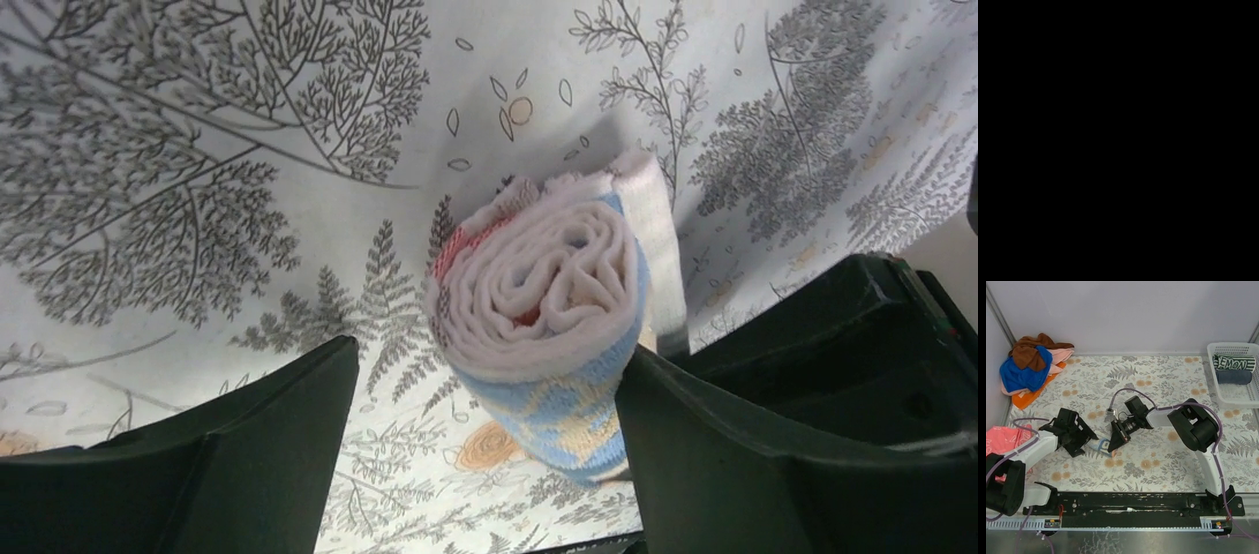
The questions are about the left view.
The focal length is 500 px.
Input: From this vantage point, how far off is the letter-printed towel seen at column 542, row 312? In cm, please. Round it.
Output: 12 centimetres
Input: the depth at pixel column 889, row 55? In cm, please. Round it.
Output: 19 centimetres
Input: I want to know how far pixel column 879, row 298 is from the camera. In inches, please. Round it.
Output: 6 inches
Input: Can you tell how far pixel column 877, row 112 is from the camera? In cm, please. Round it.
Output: 21 centimetres
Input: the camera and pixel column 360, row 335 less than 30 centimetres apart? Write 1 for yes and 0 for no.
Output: 1
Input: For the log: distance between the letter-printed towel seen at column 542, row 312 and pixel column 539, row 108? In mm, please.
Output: 56 millimetres
